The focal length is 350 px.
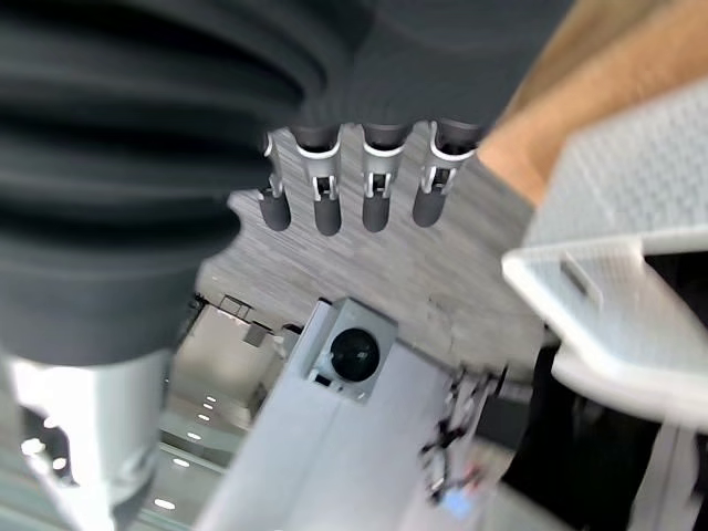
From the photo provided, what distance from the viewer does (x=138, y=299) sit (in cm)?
6.3

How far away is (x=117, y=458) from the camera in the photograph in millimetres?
90

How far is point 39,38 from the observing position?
0.037 meters

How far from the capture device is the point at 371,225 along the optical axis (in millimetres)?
187

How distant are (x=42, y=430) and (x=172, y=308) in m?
0.043

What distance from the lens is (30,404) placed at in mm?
71

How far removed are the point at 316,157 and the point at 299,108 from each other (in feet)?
0.218

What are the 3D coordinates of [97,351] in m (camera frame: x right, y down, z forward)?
(-0.045, 0.013, 0.066)

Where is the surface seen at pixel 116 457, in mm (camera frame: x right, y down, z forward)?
(-56, 45, 90)

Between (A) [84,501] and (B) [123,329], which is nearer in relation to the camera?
(B) [123,329]

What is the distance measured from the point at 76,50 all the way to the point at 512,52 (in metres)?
0.071

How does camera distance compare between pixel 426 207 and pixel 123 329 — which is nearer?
pixel 123 329

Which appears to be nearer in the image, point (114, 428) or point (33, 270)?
point (33, 270)

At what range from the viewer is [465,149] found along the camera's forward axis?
0.109 m

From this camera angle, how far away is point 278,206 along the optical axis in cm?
16.1

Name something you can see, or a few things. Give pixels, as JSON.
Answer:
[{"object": "white basket", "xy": [620, 288]}]

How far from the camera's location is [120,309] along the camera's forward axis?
2.43 inches

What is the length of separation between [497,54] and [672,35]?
0.317 m
